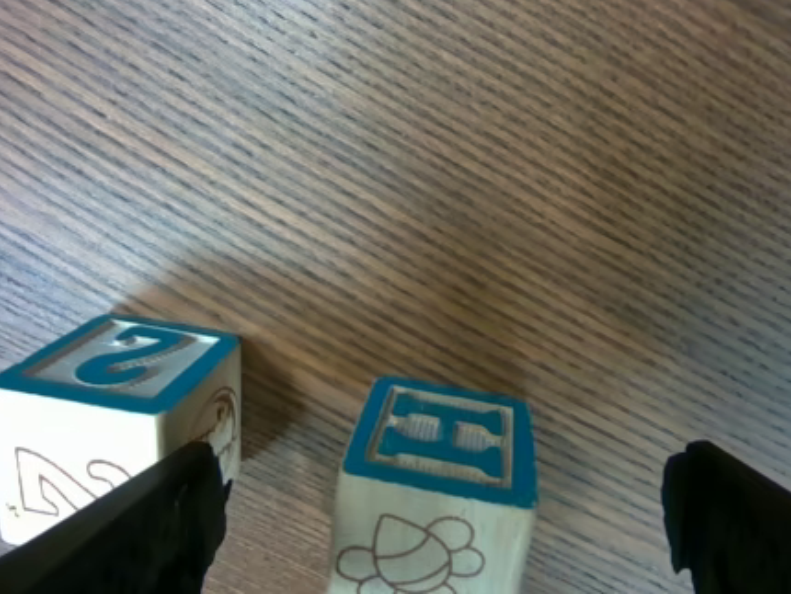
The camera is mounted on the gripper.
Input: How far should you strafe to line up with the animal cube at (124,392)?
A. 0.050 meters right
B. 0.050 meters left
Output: B
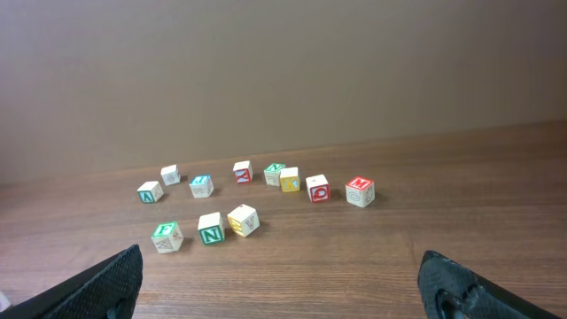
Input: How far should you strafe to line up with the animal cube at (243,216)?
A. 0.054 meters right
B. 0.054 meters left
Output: B
